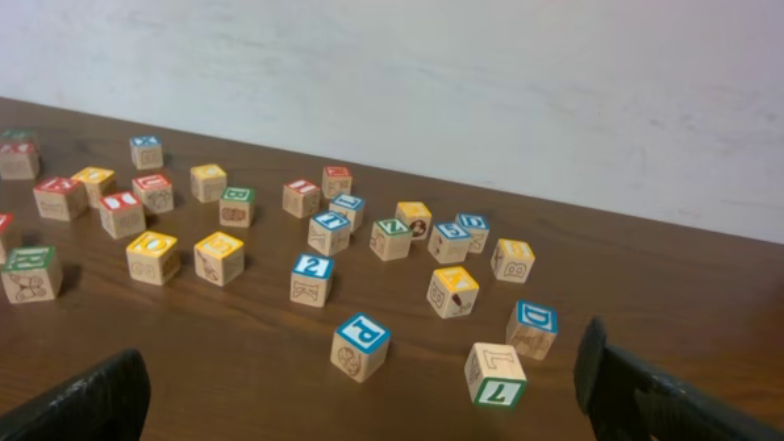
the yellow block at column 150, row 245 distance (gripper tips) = 30.5 cm
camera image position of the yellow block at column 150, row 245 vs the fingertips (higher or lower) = higher
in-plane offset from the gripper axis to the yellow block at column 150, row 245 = left: 17.2 cm, then down: 8.3 cm
